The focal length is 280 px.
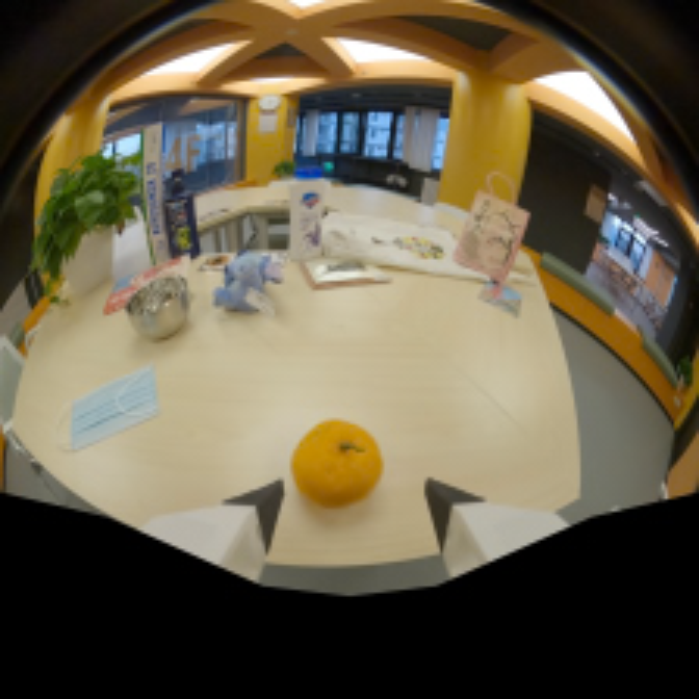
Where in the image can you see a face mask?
(113, 410)

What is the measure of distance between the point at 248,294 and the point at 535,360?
48.1 cm

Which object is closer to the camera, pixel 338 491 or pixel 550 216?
pixel 338 491

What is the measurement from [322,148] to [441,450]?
20.233 ft

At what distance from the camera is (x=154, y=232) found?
47.7cm

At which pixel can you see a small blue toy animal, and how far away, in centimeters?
(248, 282), 37.2 centimeters

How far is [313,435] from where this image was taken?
20.9 centimetres

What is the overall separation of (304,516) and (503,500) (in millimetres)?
202

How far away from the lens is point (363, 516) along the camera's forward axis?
0.691ft

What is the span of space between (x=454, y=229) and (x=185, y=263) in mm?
884

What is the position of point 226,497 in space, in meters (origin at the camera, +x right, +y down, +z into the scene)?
(-0.114, 0.135, 0.207)

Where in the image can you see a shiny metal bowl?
[157,307]

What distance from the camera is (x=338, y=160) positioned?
4575mm

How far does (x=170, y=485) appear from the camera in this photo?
0.660 feet

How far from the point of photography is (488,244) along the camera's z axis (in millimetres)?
579

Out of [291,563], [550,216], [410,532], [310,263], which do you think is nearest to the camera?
[291,563]

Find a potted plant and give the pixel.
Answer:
(85,210)

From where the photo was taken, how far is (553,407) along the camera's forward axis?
31.7cm

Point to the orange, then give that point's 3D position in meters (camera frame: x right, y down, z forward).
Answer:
(338, 463), at (-0.008, 0.081, 0.186)

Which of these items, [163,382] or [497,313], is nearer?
[163,382]

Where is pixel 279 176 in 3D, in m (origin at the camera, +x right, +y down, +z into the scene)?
(-1.256, -3.132, 4.021)

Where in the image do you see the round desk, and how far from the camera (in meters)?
[391,391], 0.322 meters

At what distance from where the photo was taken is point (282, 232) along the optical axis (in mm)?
1523
